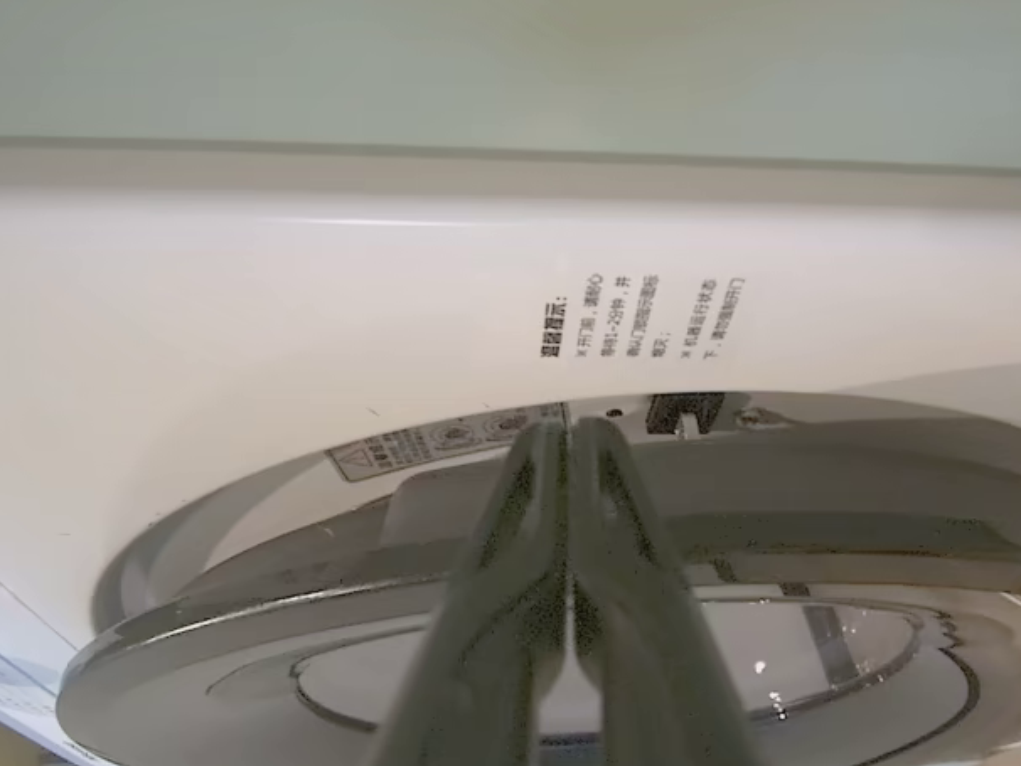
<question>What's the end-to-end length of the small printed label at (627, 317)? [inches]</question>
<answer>About 1.7 in.</answer>
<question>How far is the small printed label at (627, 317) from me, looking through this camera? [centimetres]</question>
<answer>That's 18.3 cm.</answer>
